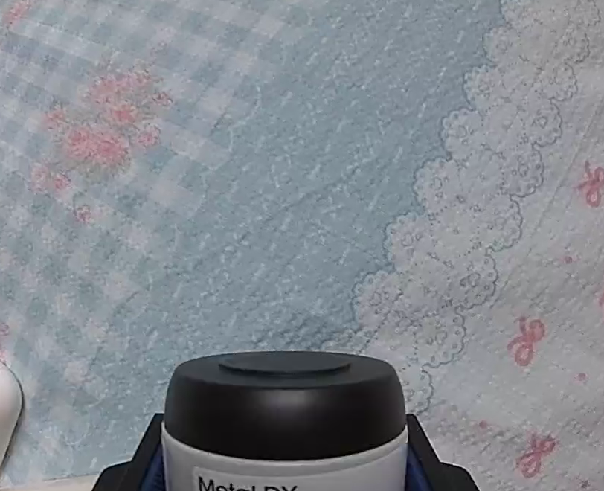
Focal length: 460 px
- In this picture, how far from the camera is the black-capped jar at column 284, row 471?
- 70 mm.
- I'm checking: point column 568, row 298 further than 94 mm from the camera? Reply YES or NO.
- YES
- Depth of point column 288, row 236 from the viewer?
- 142 mm, roughly.
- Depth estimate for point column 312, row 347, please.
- Estimated at 138 mm.
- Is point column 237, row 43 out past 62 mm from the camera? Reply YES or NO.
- YES
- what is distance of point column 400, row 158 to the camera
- Point column 400, row 158 sits about 141 mm away.
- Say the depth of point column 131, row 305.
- The depth is 145 mm.
